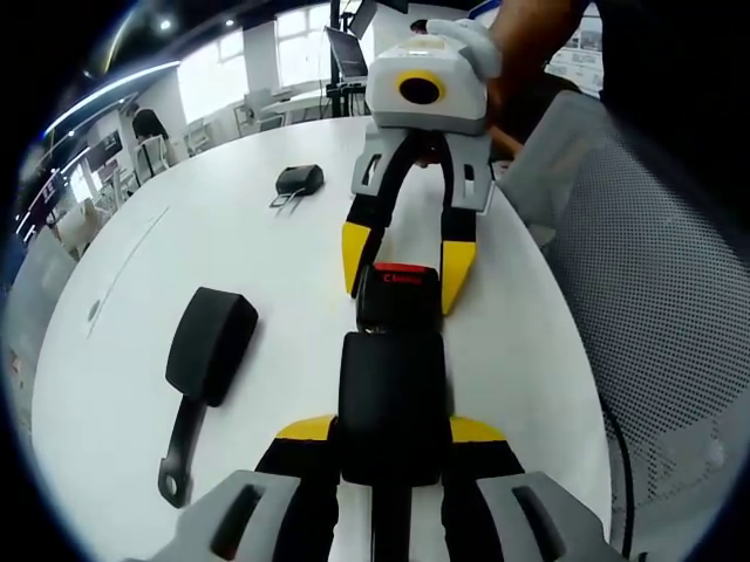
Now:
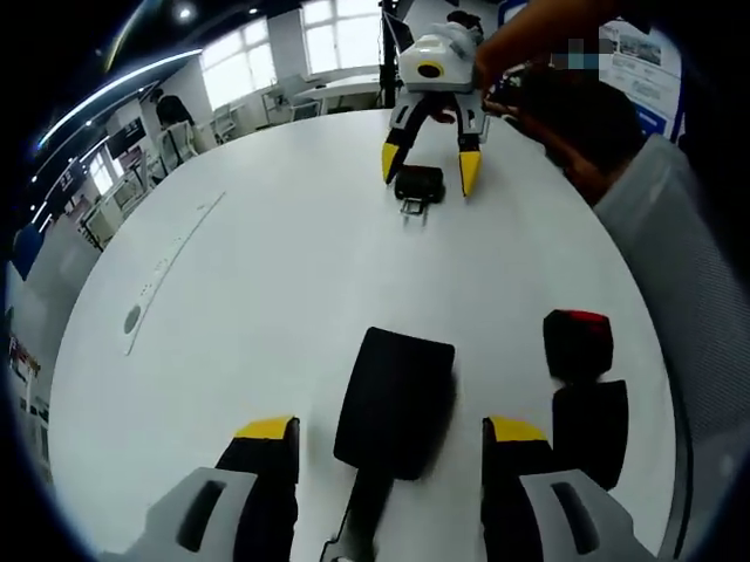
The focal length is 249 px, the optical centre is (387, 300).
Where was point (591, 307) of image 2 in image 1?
hidden
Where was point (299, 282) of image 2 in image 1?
[191, 268]
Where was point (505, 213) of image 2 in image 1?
hidden
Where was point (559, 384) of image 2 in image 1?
hidden
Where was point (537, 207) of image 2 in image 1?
[416, 186]
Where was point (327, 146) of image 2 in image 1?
[253, 159]
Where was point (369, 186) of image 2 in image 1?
[265, 190]
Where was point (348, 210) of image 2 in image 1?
[241, 211]
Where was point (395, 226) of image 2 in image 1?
[268, 219]
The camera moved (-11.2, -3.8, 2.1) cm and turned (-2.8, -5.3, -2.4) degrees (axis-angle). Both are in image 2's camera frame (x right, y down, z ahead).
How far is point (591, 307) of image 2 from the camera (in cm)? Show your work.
Same point in image 1: hidden, so can't triangulate
Estimated depth: about 16.3 cm
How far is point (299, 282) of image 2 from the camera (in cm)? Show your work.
Same point in image 1: (191, 268)
Lens distortion: too large to triangulate
Estimated depth: about 19.5 cm
